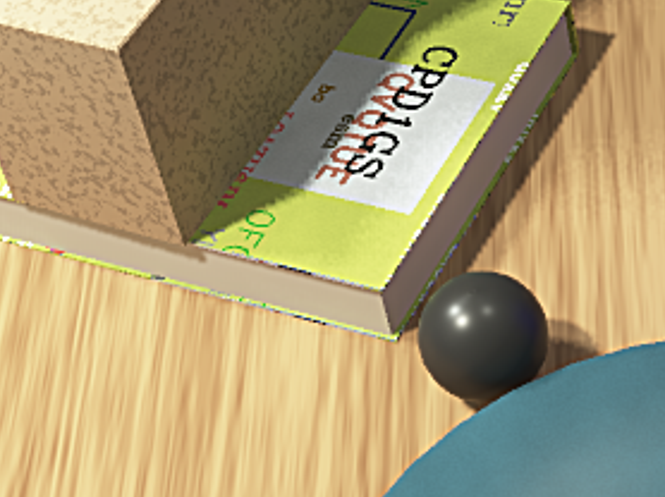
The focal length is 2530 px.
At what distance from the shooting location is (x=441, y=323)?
75.1 cm

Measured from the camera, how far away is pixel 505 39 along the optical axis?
853 millimetres

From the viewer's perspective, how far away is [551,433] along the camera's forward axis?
0.74 metres

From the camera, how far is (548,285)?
0.80 m
